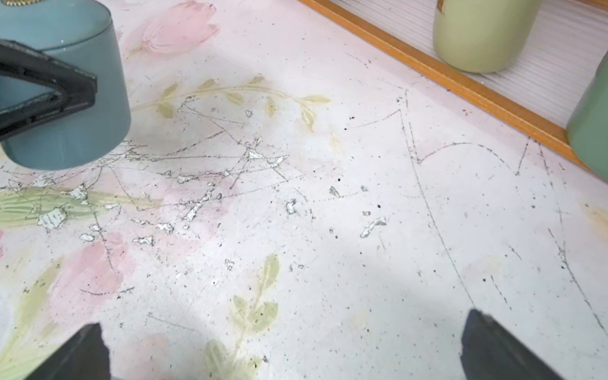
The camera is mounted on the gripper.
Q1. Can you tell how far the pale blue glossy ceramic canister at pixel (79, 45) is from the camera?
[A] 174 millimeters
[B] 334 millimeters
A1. A

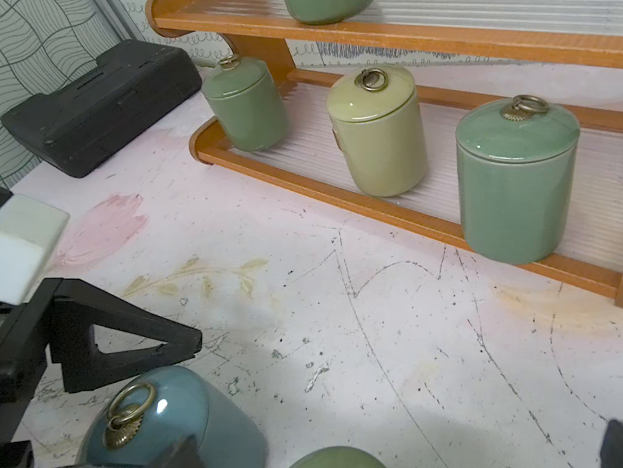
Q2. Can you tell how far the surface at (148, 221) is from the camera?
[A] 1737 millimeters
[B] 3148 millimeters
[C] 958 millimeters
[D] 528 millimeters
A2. D

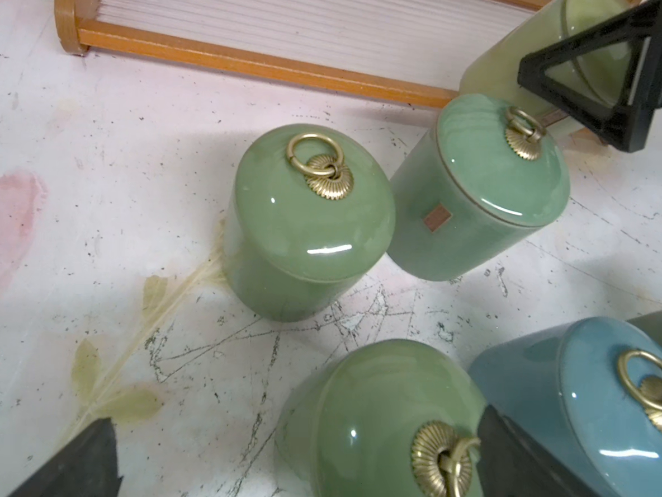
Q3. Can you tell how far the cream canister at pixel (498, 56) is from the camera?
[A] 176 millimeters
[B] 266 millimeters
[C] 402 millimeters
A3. B

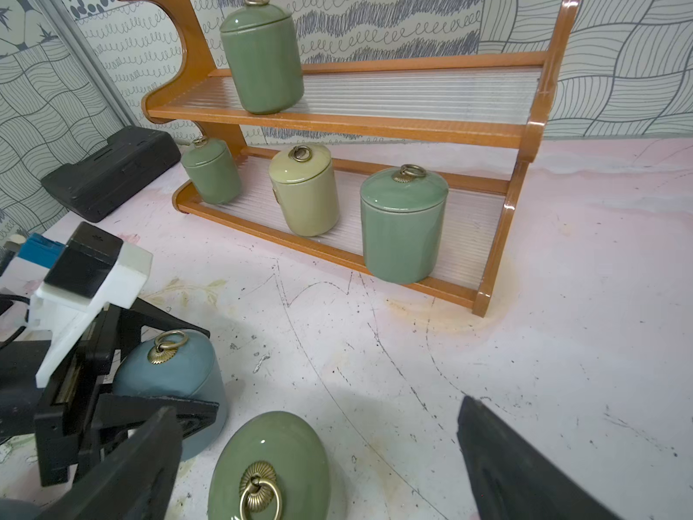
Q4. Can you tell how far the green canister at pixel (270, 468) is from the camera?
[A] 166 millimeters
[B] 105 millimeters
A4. A

